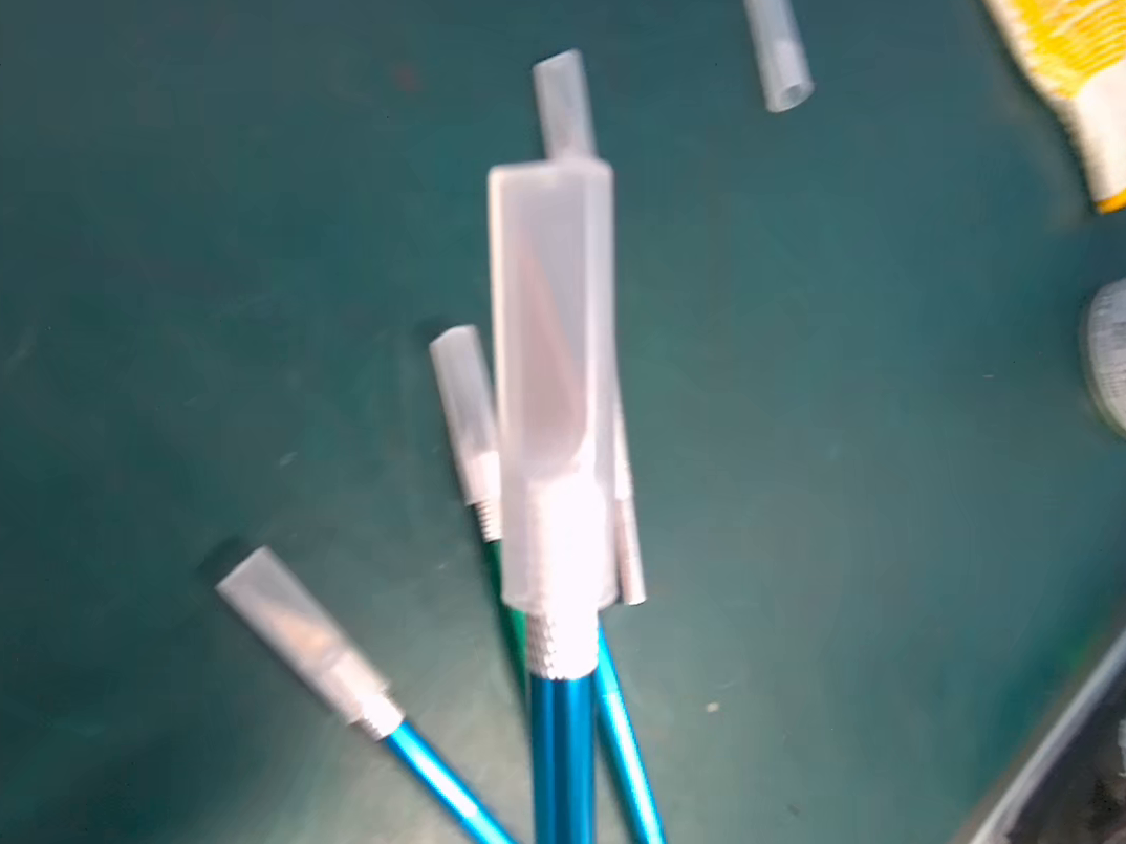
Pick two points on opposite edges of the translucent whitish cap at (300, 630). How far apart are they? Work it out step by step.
Physical size ≈ 4.8 cm
Edge pixels: (238, 565), (396, 729)
Size in pixels = √((396 - 238)² + (729 - 565)²) = 228 px
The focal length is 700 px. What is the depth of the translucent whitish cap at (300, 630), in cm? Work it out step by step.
Depth = focal length × physical size / size in pixels = 700 × 4.8 / 228 = 14.7 cm
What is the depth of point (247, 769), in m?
0.150
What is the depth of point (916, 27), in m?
0.275
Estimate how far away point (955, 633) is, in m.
0.263
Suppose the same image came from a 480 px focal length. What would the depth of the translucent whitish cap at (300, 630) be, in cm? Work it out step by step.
Depth = focal length × physical size / size in pixels = 480 × 4.8 / 228 = 10.1 cm
